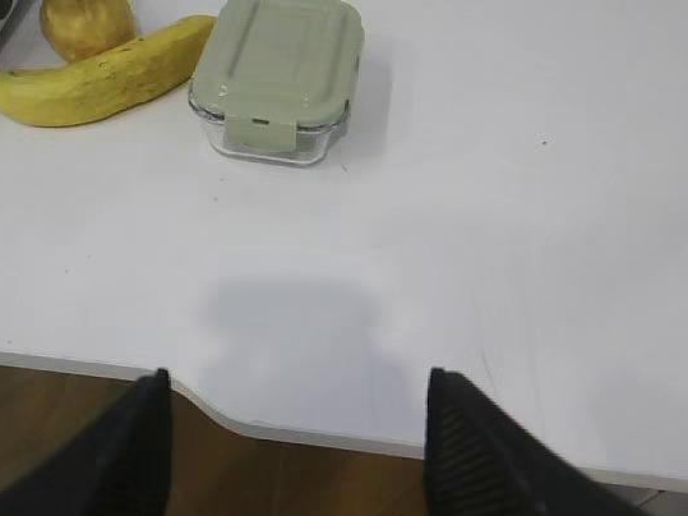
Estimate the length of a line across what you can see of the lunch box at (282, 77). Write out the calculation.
Physical size ≈ 10.2 cm
Endpoints: (197, 64), (353, 89)
Size in the image = √((353 − 197)² + (89 − 64)²) = 158 px
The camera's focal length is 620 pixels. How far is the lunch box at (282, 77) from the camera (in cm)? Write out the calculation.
Depth = focal length × physical size ÷ size in the image = 620 × 10.2 ÷ 158 = 40.0 cm
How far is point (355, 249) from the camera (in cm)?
40.3
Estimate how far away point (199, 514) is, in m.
1.097
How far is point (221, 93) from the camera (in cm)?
39.1
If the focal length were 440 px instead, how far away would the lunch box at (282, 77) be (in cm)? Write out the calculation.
Depth = focal length × physical size ÷ size in the image = 440 × 10.2 ÷ 158 = 28.4 cm
